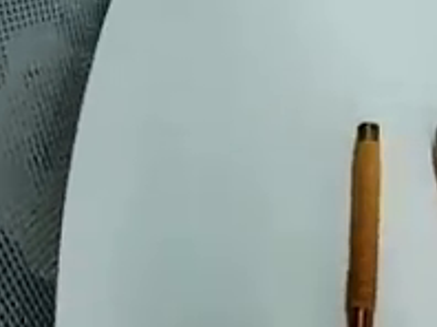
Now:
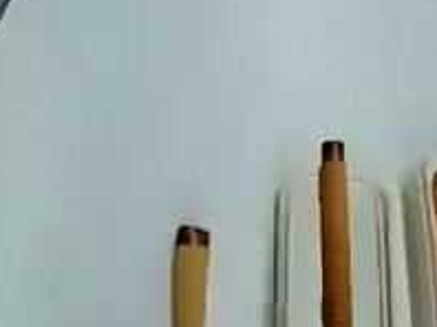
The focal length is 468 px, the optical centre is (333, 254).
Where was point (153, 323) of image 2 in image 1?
[428, 262]
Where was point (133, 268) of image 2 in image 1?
[384, 195]
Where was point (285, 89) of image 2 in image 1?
out of view
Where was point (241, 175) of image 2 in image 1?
out of view
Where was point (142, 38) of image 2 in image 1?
out of view
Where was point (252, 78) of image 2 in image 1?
out of view
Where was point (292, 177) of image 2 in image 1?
out of view
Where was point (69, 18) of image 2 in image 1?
out of view
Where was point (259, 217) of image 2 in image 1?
out of view
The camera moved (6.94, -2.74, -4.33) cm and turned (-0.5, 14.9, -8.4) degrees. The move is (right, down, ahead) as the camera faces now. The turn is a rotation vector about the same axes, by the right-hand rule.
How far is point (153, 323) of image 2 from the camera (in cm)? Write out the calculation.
In image 1: (428, 262)
Lens distortion: too large to triangulate
Depth by eye ≈ 19.1 cm
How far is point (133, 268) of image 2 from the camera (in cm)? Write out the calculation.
In image 1: (384, 195)
Lens distortion: too large to triangulate
Depth by eye ≈ 19.6 cm
